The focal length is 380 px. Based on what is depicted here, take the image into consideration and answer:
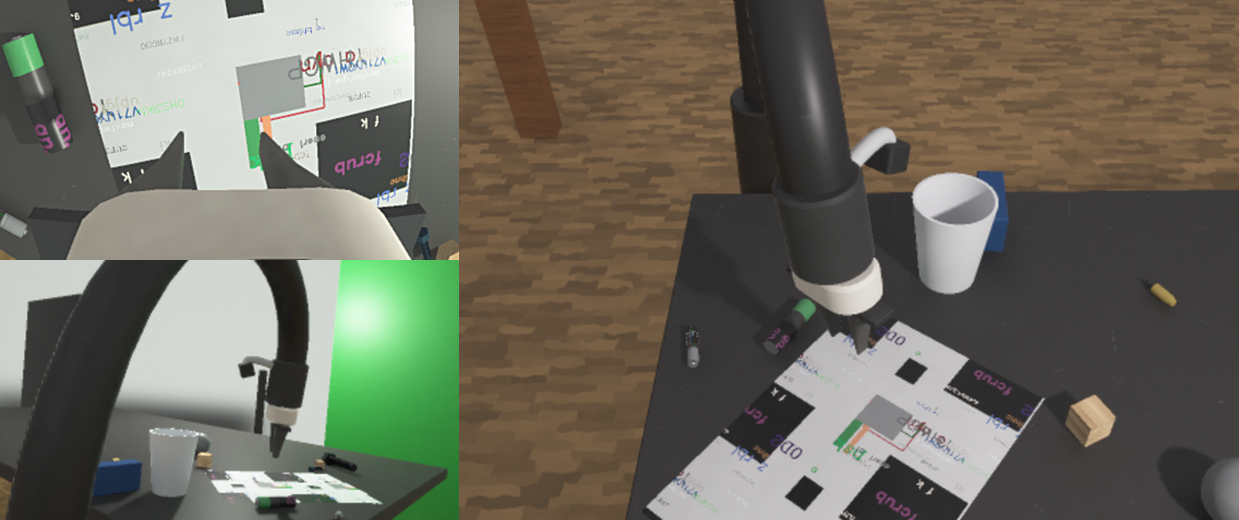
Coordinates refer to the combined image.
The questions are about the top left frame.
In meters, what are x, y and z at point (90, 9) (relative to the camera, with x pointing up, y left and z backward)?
(0.064, 0.074, -0.183)

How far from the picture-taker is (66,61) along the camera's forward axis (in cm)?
19.1

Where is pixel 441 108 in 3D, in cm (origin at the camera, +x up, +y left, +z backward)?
(1.4, -16.2, -25.5)

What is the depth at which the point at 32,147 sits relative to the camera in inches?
8.06

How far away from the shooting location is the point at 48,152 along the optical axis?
0.625ft

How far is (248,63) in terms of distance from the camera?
0.21 metres

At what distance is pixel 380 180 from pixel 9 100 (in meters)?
0.26

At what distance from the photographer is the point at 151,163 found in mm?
223

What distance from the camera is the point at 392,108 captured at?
24.4 cm

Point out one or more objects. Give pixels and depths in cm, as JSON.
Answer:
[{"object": "block", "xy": [449, 253], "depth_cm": 30.2}, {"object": "battery", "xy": [37, 93], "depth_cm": 17.7}]

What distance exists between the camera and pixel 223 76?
21.2cm

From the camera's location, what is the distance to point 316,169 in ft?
0.82
